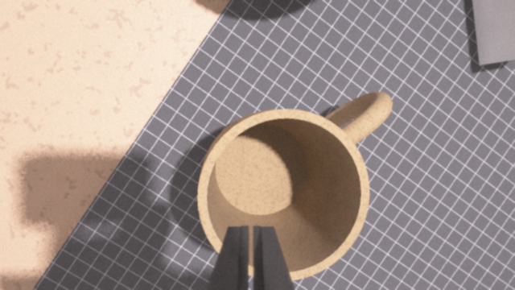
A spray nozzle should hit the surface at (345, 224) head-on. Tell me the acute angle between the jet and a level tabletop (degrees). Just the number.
0
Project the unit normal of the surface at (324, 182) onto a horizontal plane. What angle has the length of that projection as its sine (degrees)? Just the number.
85
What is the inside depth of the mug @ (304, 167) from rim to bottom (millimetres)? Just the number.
77
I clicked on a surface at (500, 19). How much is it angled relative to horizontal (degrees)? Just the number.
90
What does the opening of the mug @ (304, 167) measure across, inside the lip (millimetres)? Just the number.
66
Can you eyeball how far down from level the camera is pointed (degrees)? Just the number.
81
